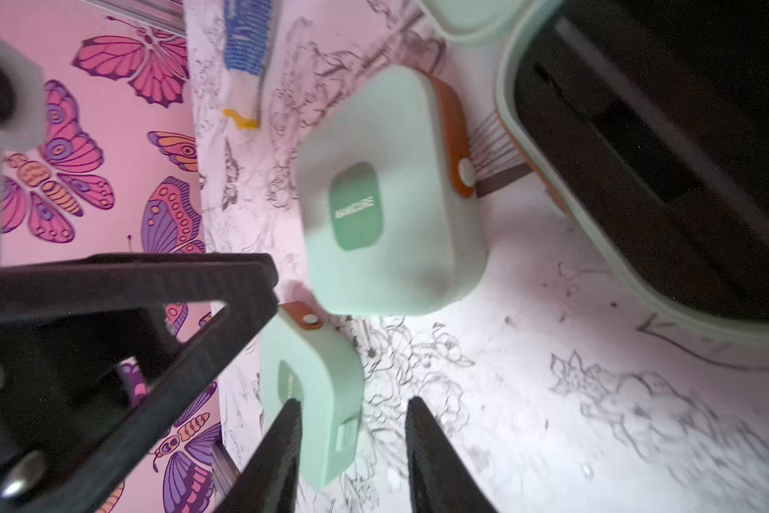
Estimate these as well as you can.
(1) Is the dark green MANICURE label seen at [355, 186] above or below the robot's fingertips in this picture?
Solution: above
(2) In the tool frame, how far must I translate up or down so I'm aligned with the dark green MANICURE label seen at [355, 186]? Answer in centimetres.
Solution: 4.9 up
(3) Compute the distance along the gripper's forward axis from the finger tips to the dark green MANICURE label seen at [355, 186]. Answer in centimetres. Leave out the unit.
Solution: 8.6
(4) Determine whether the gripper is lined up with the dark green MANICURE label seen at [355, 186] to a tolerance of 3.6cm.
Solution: no
